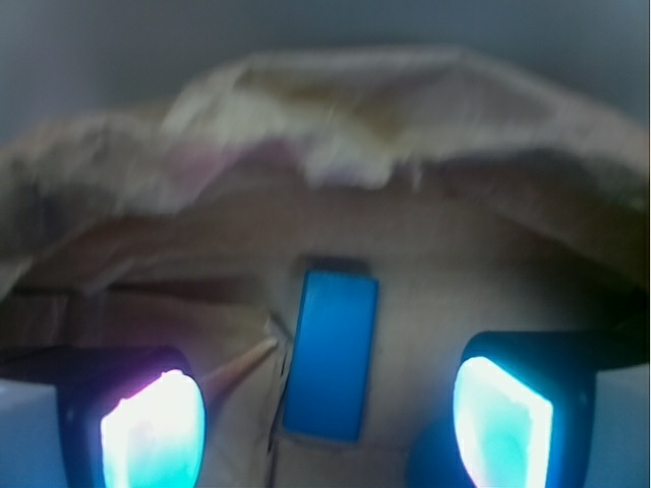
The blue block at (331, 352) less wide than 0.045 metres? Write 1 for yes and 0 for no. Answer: 1
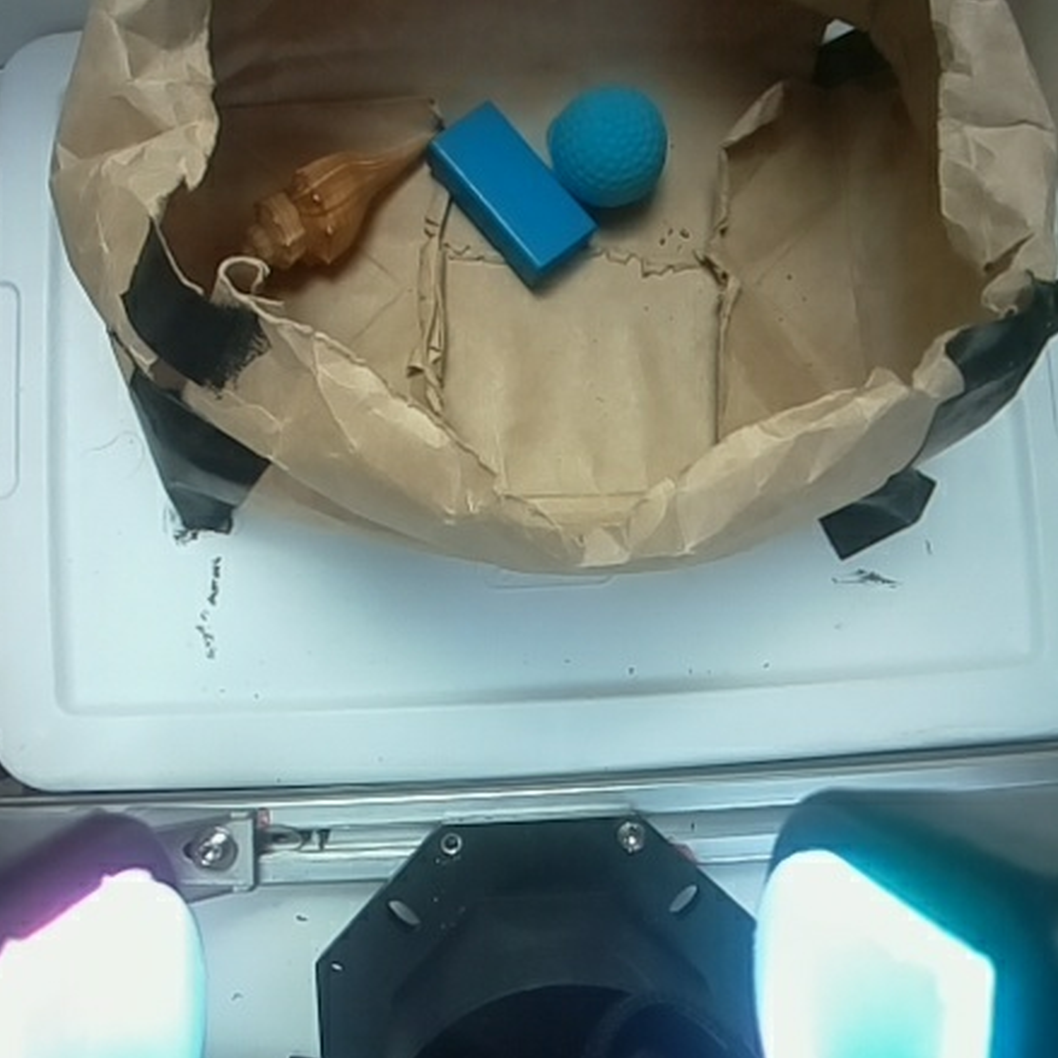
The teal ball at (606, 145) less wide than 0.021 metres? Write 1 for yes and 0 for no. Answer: 0
